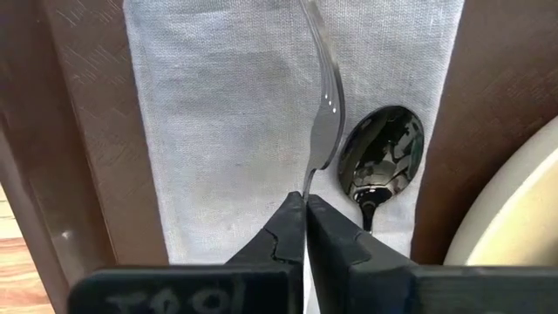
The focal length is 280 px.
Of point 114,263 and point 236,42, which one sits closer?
point 236,42

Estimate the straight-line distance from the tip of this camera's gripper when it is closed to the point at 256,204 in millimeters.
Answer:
31

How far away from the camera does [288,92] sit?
0.11 metres

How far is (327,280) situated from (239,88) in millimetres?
76

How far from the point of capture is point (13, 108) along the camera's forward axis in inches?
3.98

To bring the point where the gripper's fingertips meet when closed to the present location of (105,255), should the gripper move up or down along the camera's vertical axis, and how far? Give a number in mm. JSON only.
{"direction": "down", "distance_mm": 27}

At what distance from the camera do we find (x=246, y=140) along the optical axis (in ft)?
0.39

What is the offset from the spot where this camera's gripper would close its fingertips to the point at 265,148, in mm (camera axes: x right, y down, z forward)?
(-17, -24, 12)

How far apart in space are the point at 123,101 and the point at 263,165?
0.203 feet

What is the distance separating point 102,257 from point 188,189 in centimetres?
5.7

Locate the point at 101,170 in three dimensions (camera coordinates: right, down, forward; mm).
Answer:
(-77, 5, 120)

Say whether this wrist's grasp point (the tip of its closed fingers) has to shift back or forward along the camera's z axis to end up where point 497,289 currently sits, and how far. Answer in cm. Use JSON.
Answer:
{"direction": "back", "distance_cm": 7.3}

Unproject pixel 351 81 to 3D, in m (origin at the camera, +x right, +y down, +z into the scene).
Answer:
(0.029, -0.032, 0.115)

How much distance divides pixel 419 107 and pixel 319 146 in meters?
0.05

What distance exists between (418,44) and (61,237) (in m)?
0.17

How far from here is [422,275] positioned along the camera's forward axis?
0.04 meters

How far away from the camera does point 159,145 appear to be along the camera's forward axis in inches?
4.58

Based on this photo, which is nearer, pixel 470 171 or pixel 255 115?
pixel 255 115

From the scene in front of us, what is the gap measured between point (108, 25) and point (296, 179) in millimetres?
95

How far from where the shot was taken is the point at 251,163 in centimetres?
12.4

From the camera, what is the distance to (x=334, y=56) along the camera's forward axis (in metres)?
0.11

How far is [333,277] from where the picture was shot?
2.74 inches

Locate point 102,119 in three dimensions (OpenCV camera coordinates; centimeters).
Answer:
(-7.2, -1.6, 11.3)

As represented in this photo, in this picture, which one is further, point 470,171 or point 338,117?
point 470,171

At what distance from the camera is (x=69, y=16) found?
0.326ft
